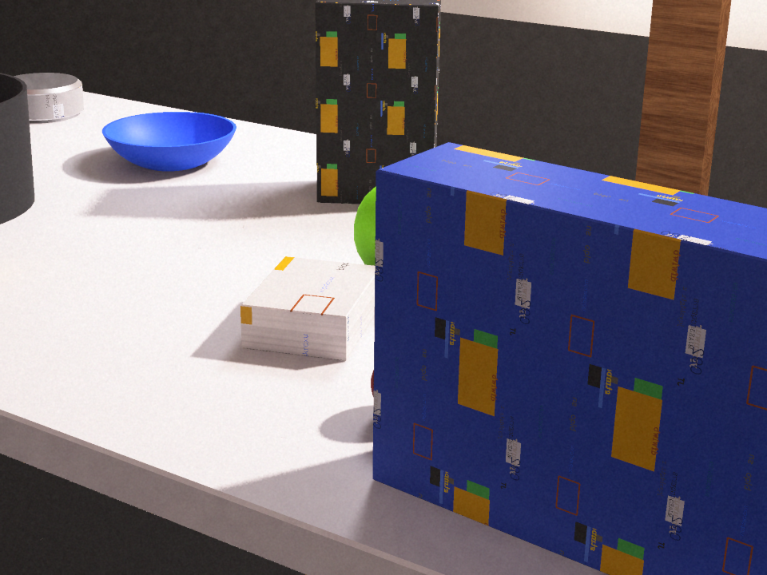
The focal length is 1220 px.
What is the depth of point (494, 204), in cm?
52.5
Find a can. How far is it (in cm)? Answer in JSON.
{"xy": [53, 97], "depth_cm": 123.8}
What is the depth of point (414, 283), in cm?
56.5
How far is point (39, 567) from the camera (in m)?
1.678
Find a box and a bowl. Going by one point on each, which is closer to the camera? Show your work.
Box: at (373, 90), depth ≈ 98.5 cm
Bowl: at (169, 135), depth ≈ 116.3 cm
Comparison: 98.5 < 116.3
Closer to the camera: box
